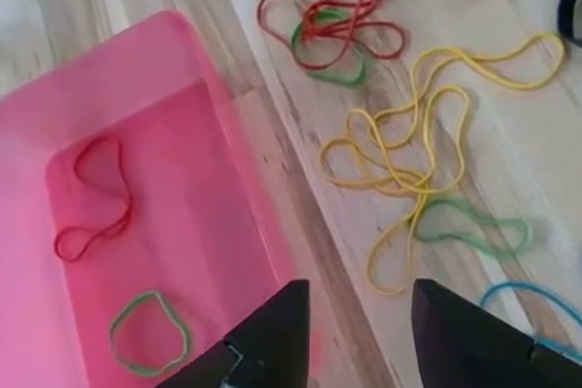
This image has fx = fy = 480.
Compared with the jaws, the translucent pink bin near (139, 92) is off to the left.
Seen from the camera, the translucent pink bin lies at a depth of 14.6 inches.
